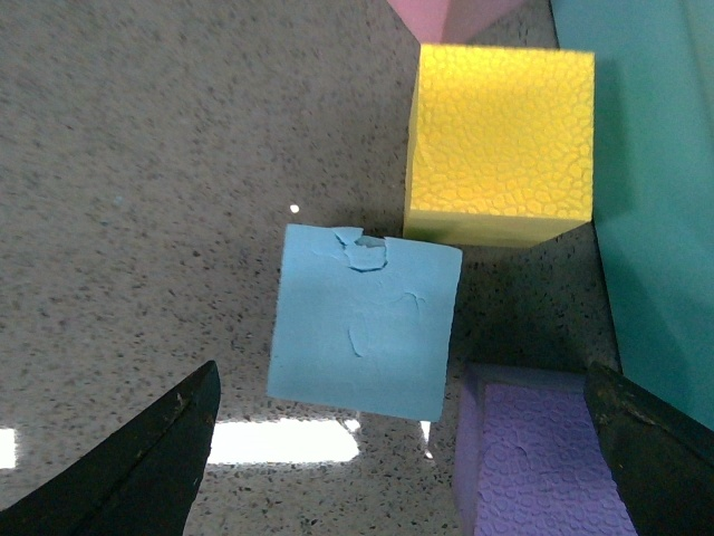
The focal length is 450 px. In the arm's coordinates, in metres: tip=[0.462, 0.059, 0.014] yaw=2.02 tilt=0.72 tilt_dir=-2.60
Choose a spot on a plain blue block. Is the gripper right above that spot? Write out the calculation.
Plain blue block: pixel (365, 304)
Spot straight below the gripper: (391, 369)
Gap right in the image ~ -0.009 m
Gap up in the image ~ 0.020 m
Image right, in the arm's axes = (cos(yaw), sin(yaw)) = (cos(2.02), sin(2.02)) = (-0.434, 0.901)
Image up, in the arm's axes = (-sin(yaw), cos(yaw)) = (-0.901, -0.434)
Move = gap right * image right + gap up * image up = -0.009 * (-0.434, 0.901) + 0.020 * (-0.901, -0.434) = (-0.014, -0.017) m
Goal = tip + move = (0.462, 0.059) + (-0.014, -0.017) = (0.448, 0.042) m
Distance to move = sqrt((-0.014)**2 + (-0.017)**2) = 0.022 m
Lined up (within 0.02 m)? 0.022 >= 0.02, so no
